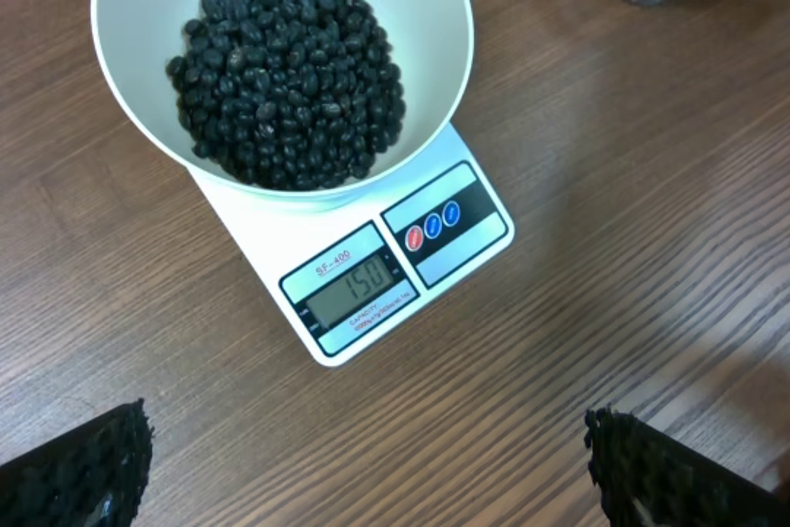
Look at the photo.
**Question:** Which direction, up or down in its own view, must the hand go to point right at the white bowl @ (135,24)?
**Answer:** Up, as the camera sees it.

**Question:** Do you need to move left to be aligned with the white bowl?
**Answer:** yes

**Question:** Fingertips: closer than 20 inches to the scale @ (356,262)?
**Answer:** yes

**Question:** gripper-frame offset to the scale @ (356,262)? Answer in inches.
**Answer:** It's 1 inch left, 2 inches down and 7 inches forward in the gripper's frame.

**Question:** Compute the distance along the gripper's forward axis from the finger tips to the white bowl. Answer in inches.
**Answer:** Around 7 inches forward.

